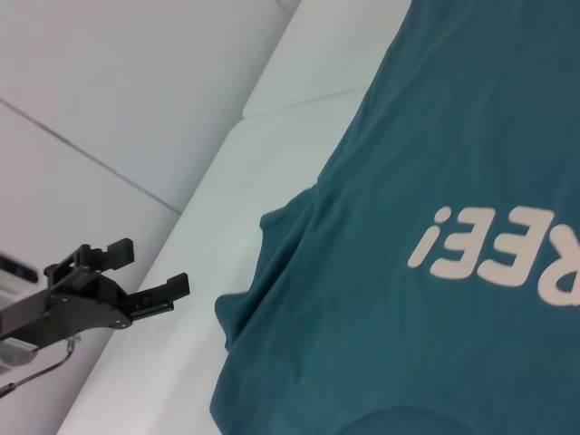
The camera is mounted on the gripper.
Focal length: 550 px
the spot at pixel (303, 209) depth from viewpoint (mm)	546
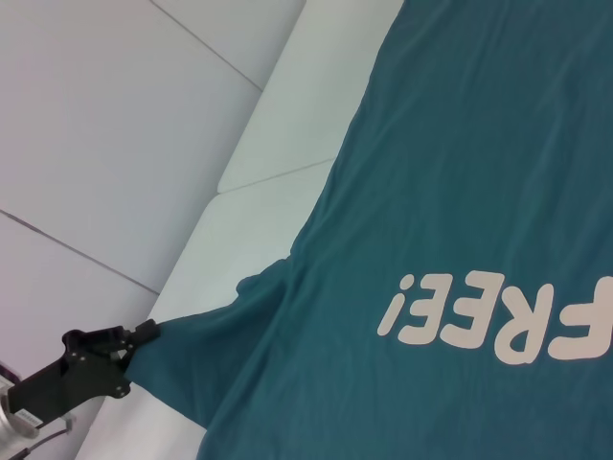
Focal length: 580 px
the spot at pixel (126, 264) depth from viewpoint (mm)	856
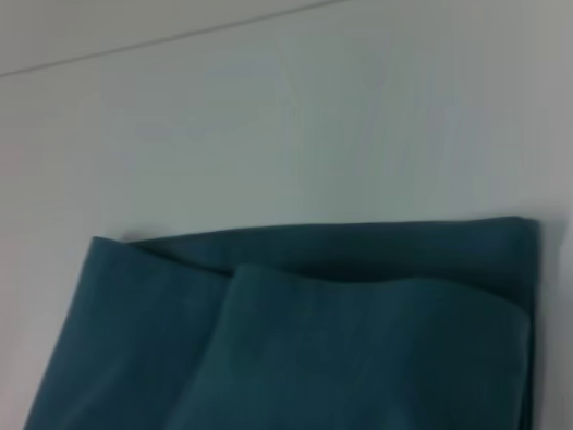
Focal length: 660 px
the spot at pixel (240, 8) depth from viewpoint (mm)	404
